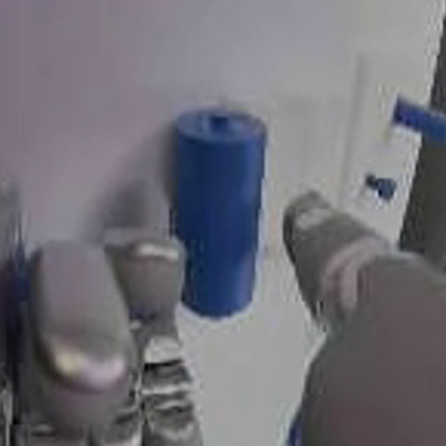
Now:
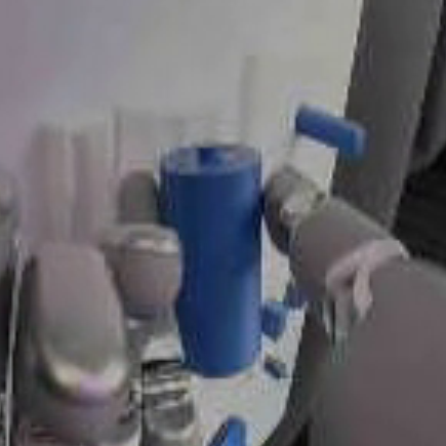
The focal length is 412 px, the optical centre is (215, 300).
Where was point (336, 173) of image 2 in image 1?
[419, 164]
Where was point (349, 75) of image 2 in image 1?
[432, 75]
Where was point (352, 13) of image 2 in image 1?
[434, 16]
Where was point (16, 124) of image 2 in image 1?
[217, 64]
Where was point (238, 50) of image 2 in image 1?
[358, 41]
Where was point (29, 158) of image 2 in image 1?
[221, 93]
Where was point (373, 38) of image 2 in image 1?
out of view
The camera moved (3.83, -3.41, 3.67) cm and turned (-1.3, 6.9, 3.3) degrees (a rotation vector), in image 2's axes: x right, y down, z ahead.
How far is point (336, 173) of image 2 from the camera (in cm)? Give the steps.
Match in image 1: (419, 164)
Lens distortion: too large to triangulate
Depth by eye ≈ 35.1 cm
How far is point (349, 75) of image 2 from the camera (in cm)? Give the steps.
Match in image 1: (432, 75)
Lens distortion: too large to triangulate
Depth by eye ≈ 29.8 cm
